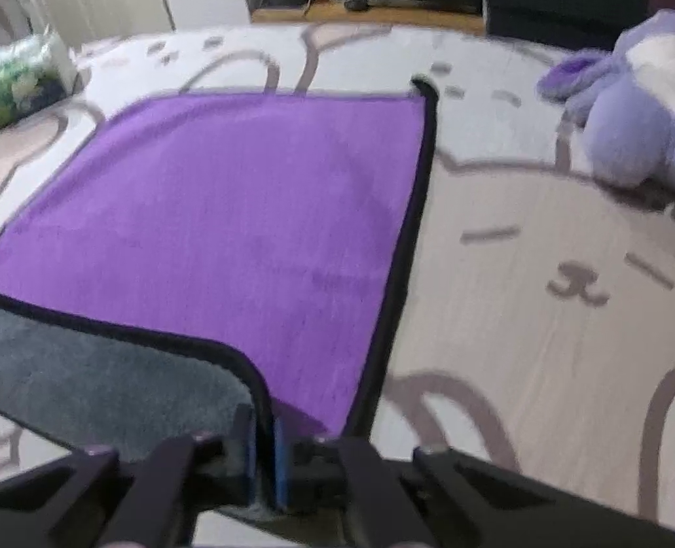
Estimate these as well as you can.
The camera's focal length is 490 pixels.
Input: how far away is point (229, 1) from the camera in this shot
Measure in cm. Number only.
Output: 196.3
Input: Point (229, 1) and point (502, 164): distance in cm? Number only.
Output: 211.4
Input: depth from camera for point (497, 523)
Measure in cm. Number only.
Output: 6.3
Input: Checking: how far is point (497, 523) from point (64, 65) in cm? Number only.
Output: 59.6
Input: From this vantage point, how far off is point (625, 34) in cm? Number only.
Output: 33.7
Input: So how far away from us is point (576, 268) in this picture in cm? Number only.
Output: 25.2
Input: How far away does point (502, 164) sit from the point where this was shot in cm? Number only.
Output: 31.5
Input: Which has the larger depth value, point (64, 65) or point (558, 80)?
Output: point (64, 65)
